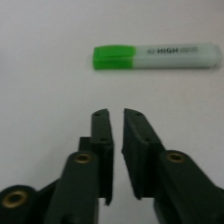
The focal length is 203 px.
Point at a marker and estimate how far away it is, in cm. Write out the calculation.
Location: (158, 56)
Opposite edges: (92, 57), (221, 55)
Apparent size = sqrt((221 - 92)**2 + (57 - 55)**2) = 129 px
True size ~ 12.6 cm
Depth = focal length * true size / apparent size = 203 * 12.6 / 129 = 19.8 cm
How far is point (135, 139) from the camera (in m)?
0.081
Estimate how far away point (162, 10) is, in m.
0.271
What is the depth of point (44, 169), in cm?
15.5
